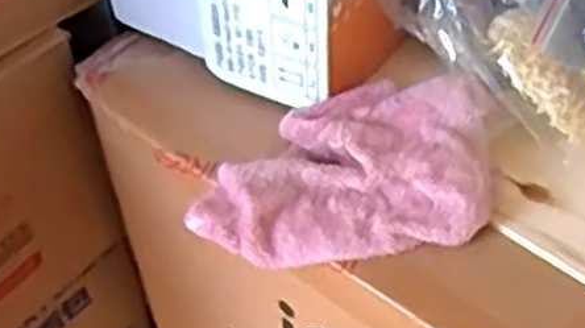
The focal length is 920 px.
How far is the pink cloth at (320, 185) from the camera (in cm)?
52.2
